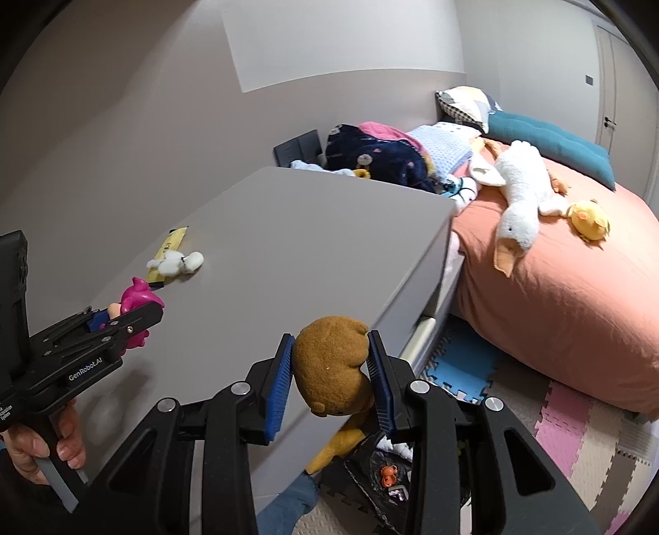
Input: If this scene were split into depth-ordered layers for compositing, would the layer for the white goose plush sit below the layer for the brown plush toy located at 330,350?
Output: Yes
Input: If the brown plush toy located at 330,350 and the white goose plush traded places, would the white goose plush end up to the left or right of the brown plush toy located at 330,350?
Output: Left
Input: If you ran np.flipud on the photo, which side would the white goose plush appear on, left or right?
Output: Right
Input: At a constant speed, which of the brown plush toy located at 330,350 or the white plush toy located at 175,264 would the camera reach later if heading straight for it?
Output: The white plush toy
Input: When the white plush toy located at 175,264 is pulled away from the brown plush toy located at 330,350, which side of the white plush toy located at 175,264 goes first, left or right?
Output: Left
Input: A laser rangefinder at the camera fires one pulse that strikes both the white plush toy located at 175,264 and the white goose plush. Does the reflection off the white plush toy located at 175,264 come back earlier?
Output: Yes
